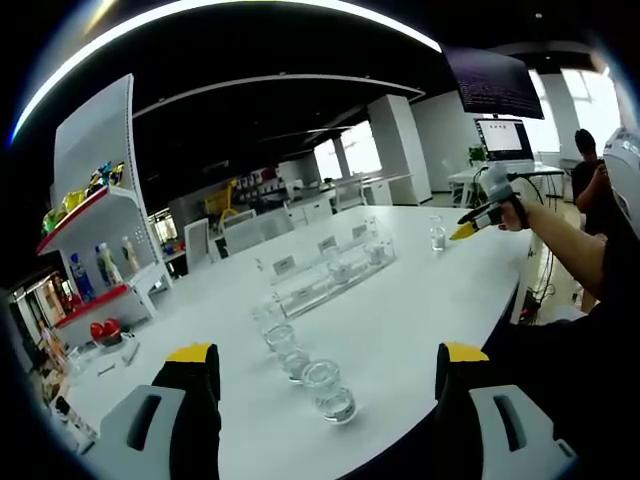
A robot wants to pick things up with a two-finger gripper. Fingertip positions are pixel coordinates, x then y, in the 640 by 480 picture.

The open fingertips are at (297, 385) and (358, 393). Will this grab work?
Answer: Yes

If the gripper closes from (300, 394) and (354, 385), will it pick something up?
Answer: Yes

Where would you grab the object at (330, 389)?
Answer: [[301, 401], [353, 378]]

